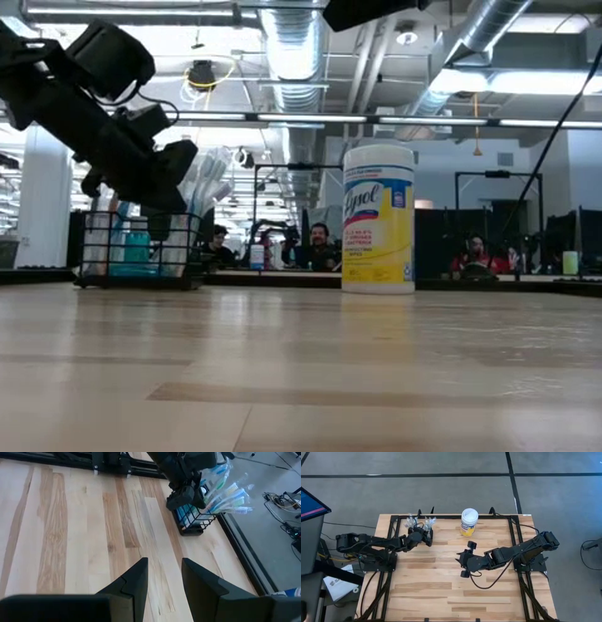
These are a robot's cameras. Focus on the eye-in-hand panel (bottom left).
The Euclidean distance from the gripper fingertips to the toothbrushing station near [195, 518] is 12.6 in.
